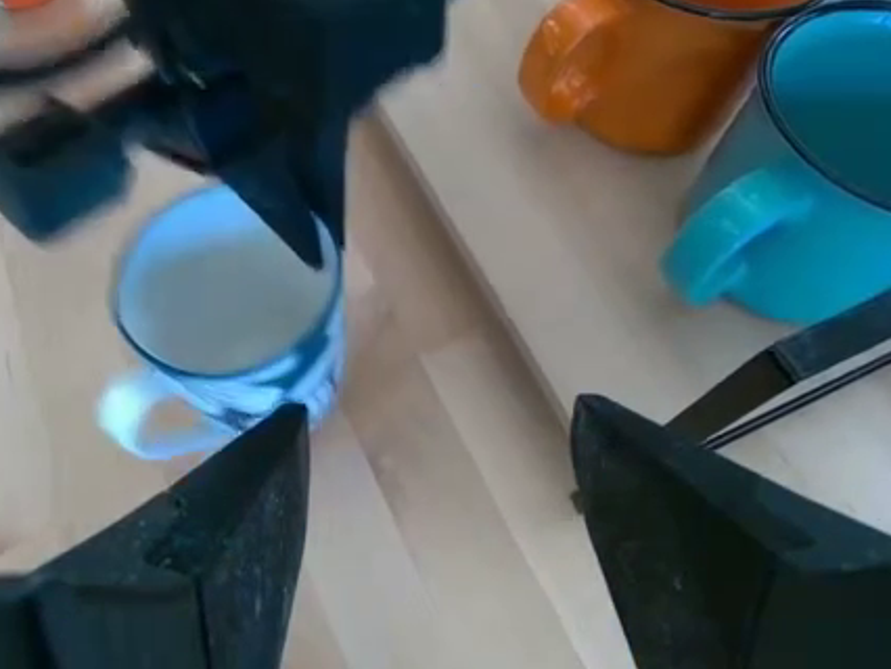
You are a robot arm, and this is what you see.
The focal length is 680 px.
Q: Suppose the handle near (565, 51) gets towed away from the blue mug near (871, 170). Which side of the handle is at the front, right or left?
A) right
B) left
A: B
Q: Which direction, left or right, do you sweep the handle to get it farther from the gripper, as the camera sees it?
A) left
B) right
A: B
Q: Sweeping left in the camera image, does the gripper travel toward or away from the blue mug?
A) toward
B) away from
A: B
